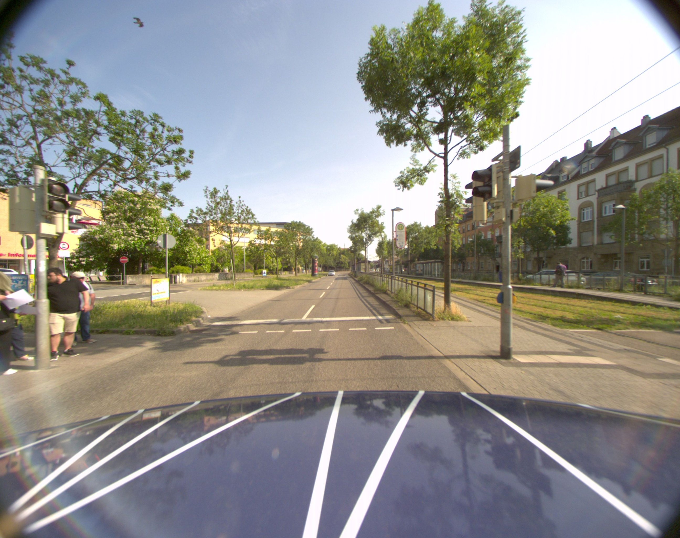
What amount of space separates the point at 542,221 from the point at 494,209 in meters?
16.9

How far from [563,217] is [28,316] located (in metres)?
23.8

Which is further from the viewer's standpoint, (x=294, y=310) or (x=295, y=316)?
(x=294, y=310)

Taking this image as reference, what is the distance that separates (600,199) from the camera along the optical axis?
31.4 metres

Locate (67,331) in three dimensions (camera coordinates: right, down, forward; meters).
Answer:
(-5.15, 1.13, 4.49)

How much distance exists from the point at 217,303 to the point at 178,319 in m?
5.59

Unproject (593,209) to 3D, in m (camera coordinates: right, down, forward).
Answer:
(35.11, -8.65, 33.21)

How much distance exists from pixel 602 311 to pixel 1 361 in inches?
643

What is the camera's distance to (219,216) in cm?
1914

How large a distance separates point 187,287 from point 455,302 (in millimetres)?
19914

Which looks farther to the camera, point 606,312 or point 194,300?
point 194,300

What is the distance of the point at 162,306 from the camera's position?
10230mm

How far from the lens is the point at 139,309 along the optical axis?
9214 mm

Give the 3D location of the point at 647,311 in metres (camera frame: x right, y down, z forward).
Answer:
(11.47, 1.50, 8.94)

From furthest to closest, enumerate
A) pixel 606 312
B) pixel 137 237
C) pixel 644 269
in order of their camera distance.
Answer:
pixel 644 269 > pixel 137 237 > pixel 606 312

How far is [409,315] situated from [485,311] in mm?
2932

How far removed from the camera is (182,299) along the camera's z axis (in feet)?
43.2

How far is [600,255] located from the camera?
104 feet

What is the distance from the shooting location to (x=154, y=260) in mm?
25356

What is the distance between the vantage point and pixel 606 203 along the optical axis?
30821 millimetres

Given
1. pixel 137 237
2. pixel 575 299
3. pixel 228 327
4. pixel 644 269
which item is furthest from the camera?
pixel 644 269

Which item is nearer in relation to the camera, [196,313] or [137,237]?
[196,313]

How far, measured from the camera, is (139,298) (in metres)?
13.0
